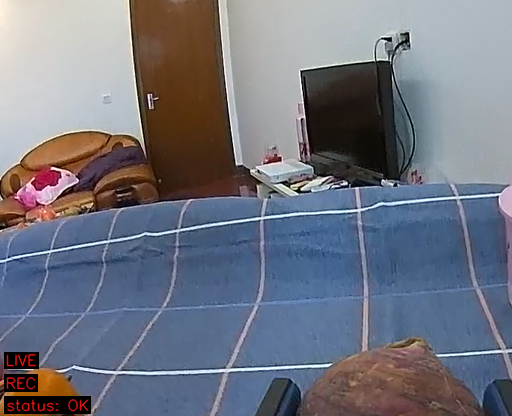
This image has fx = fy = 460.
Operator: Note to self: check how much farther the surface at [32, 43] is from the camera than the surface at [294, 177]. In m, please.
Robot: roughly 1.64 metres
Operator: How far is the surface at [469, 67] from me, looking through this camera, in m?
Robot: roughly 1.25 metres
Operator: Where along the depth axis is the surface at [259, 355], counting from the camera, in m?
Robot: roughly 0.29 metres
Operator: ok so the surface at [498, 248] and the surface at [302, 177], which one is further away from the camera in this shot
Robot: the surface at [302, 177]
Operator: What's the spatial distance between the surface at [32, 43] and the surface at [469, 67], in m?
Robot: roughly 4.01 metres
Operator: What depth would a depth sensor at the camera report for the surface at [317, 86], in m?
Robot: roughly 2.02 metres
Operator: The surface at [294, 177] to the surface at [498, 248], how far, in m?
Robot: roughly 1.86 metres
